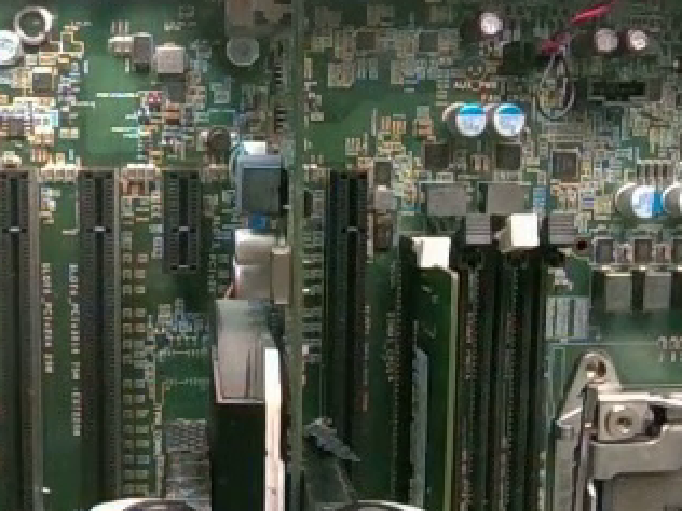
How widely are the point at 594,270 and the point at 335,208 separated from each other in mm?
71

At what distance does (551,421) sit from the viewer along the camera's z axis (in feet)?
0.77

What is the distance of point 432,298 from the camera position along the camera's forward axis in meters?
0.21

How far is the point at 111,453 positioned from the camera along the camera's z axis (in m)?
0.22

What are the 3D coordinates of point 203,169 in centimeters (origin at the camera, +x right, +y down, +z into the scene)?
(-3.4, -2.2, 21.0)

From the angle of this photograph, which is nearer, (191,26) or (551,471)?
(191,26)

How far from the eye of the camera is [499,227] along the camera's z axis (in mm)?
214

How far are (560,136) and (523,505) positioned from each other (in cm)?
9.7

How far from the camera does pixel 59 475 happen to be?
0.703ft

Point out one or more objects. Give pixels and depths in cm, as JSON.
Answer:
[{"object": "motherboard", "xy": [560, 115], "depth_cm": 22.5}, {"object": "gpu", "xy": [249, 479], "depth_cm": 12.4}]

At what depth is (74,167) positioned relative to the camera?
0.20 m

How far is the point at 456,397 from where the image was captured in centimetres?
22.1

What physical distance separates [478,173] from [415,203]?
1.8cm

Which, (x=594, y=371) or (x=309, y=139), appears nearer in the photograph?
(x=309, y=139)

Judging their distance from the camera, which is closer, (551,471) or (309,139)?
(309,139)

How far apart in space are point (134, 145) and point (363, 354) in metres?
0.08

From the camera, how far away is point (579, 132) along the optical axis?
0.23m

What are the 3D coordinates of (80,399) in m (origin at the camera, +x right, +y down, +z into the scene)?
(-0.066, 0.037, 0.212)
